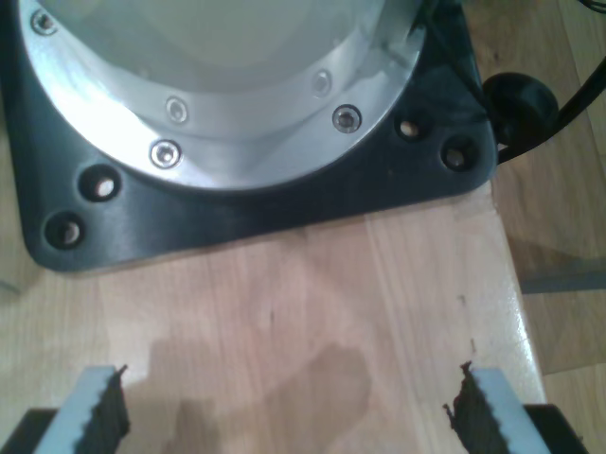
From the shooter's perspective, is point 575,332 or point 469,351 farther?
point 575,332

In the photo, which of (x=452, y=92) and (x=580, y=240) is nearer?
(x=452, y=92)

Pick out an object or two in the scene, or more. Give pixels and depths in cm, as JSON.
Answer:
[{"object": "wooden tabletop", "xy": [311, 313], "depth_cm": 17.8}]

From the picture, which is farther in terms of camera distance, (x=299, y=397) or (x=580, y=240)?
(x=580, y=240)

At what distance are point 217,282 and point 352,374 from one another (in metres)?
0.050

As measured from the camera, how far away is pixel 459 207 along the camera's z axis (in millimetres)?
183

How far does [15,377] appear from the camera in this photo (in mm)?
173

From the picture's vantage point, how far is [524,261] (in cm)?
85.3

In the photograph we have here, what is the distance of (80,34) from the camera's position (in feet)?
0.412

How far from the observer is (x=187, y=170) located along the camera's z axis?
0.547ft

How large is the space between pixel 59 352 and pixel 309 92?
107mm

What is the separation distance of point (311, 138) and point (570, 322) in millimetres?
735

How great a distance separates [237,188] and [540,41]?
2.928ft

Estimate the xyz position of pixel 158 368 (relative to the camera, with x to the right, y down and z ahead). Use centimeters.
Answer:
(-4.4, 4.1, 17.5)

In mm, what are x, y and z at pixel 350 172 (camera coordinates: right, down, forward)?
(14, -18, 179)

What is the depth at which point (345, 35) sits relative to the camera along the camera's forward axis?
147 millimetres

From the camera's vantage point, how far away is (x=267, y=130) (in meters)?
0.167

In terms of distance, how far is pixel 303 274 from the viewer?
18.0cm
